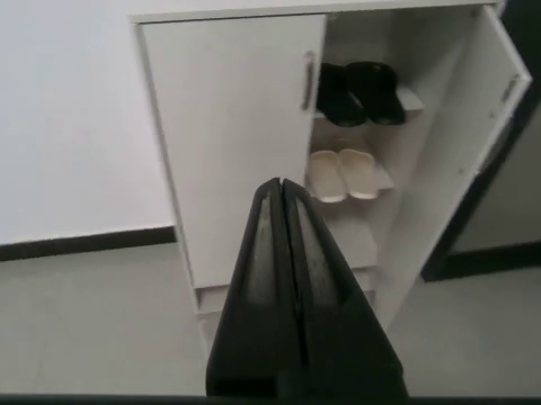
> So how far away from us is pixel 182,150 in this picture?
I'd estimate 0.673 metres.
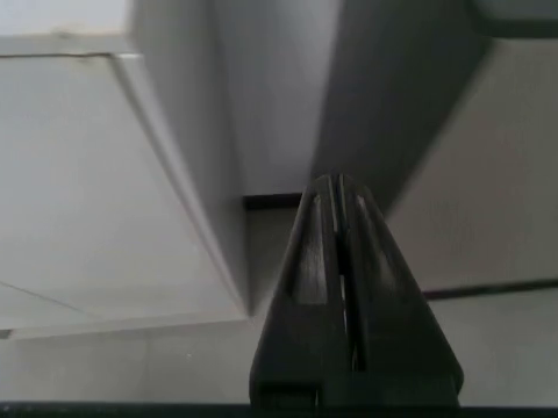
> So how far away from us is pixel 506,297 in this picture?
I'd estimate 1.023 metres.
